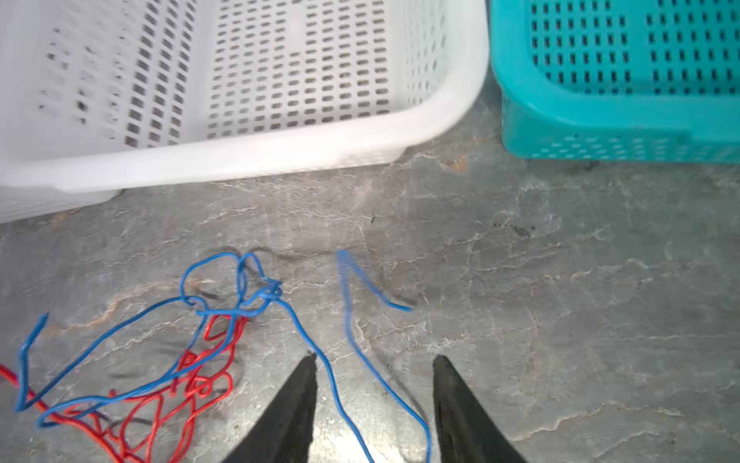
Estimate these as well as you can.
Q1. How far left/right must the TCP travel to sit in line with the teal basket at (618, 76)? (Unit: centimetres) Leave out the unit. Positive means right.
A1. +18.5

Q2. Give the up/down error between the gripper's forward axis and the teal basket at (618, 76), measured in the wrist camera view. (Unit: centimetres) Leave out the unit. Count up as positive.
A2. +9.2

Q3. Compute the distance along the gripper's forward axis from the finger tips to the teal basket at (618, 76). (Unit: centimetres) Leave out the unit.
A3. 15.5

